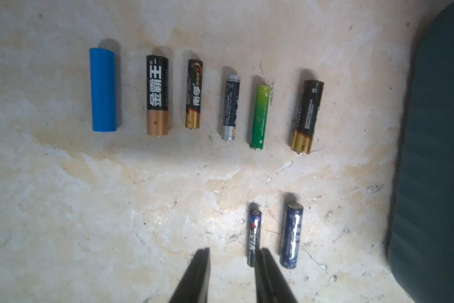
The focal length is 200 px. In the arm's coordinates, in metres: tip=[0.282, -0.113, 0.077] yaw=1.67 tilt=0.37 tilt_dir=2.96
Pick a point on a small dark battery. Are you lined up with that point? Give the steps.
Small dark battery: at (254, 213)
Spot straight below the gripper: (229, 201)
Error right in the picture ≈ 0.018 m
Error up in the picture ≈ -0.008 m
Picture right, in the arm's axes = (cos(yaw), sin(yaw)) = (cos(1.67), sin(1.67)) = (-0.099, 0.995)
Picture up, in the arm's axes = (-sin(yaw), cos(yaw)) = (-0.995, -0.099)
Move = error right × picture right + error up × picture up = 0.018 × (-0.099, 0.995) + (-0.008) × (-0.995, -0.099) = (0.006, 0.019) m
New position = tip + move = (0.282, -0.113) + (0.006, 0.019) = (0.288, -0.094) m
Distance to move = √(0.006² + 0.019²) = 0.01992 m
Lined up (within 0.02 m)? 0.01992 < 0.02, so yes
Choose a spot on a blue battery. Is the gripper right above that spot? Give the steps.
Blue battery: at (102, 66)
Spot straight below the gripper: (229, 201)
Error right in the picture ≈ -0.079 m
Error up in the picture ≈ 0.091 m
Picture right, in the arm's axes = (cos(yaw), sin(yaw)) = (cos(1.67), sin(1.67)) = (-0.099, 0.995)
Picture up, in the arm's axes = (-sin(yaw), cos(yaw)) = (-0.995, -0.099)
Move = error right × picture right + error up × picture up = -0.079 × (-0.099, 0.995) + 0.091 × (-0.995, -0.099) = (-0.083, -0.088) m
New position = tip + move = (0.282, -0.113) + (-0.083, -0.088) = (0.199, -0.201) m
Distance to move = √((-0.083)² + (-0.088)²) = 0.121 m
Lined up (within 0.02 m)? 0.121 ≥ 0.02, so no
